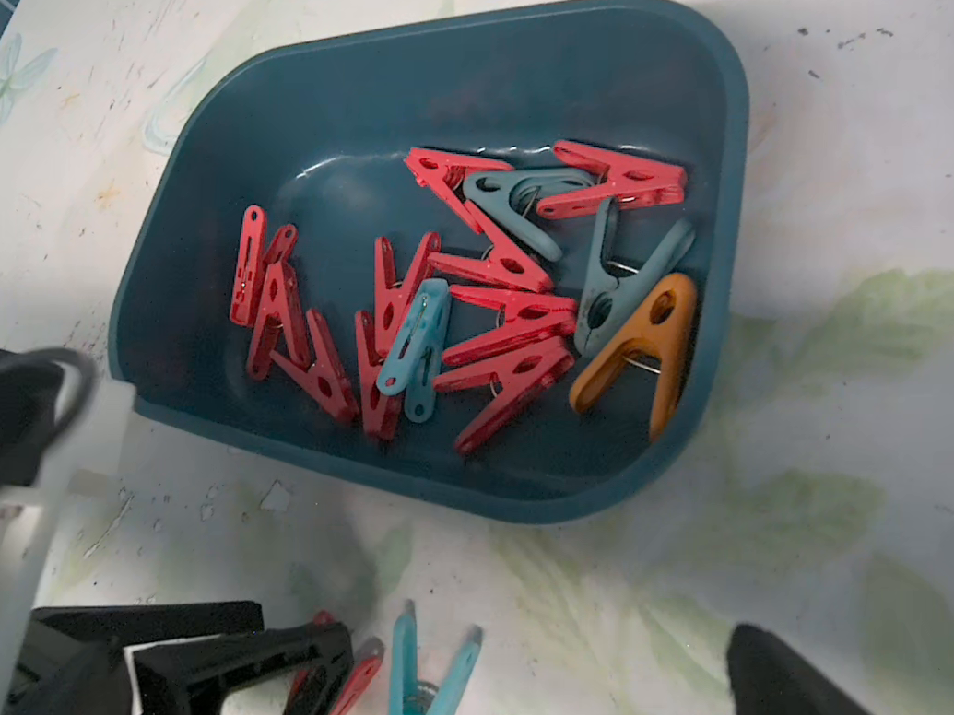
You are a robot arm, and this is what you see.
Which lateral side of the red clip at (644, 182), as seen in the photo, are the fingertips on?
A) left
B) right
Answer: A
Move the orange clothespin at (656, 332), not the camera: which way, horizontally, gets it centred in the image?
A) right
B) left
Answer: B
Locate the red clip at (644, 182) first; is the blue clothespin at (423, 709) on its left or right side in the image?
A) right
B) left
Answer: B
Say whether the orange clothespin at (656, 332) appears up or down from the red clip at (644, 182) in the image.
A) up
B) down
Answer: B
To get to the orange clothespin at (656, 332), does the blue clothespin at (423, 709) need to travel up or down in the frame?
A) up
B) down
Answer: A
